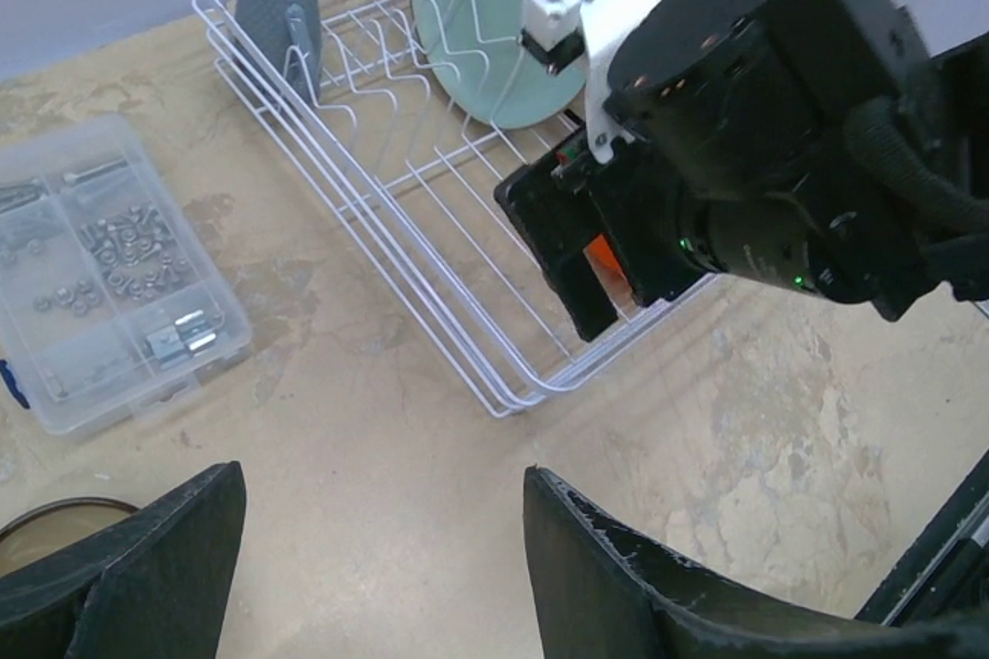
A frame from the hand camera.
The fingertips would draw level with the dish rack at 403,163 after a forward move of 40.9 centimetres.
